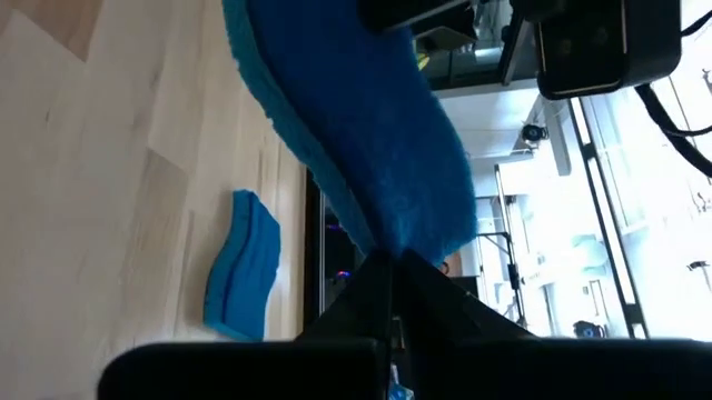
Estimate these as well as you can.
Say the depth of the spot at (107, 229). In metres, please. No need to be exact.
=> Approx. 0.16 metres
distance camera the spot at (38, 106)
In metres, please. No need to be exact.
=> Approx. 0.14 metres
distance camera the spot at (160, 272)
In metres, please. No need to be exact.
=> Approx. 0.19 metres
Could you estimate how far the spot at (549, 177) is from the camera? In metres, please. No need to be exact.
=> Approx. 4.00 metres
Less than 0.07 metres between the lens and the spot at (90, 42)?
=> No
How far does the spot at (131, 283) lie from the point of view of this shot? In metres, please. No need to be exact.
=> Approx. 0.17 metres
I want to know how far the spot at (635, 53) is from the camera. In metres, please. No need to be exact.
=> Approx. 0.15 metres
